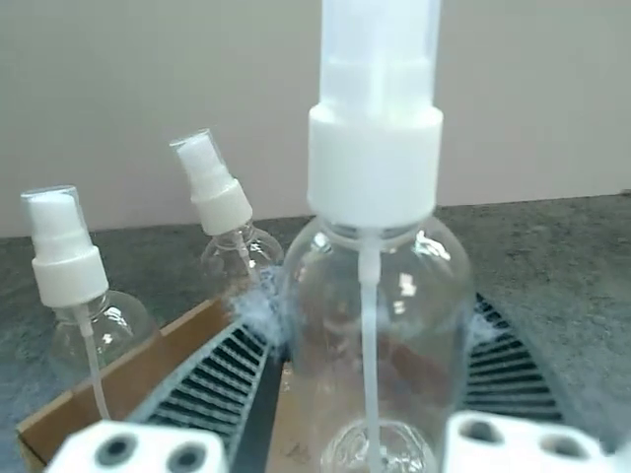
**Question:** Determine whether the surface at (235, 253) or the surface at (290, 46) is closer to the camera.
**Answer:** The surface at (235, 253)

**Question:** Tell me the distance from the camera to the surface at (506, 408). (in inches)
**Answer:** About 3 in

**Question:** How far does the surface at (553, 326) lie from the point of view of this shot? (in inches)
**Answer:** About 10 in

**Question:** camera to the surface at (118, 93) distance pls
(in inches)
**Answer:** About 13 in

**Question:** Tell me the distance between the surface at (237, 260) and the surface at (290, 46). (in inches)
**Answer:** About 7 in

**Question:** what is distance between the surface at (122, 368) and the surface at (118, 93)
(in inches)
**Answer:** About 9 in

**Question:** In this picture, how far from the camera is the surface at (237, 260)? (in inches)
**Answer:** About 8 in

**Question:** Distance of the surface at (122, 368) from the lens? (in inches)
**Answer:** About 7 in

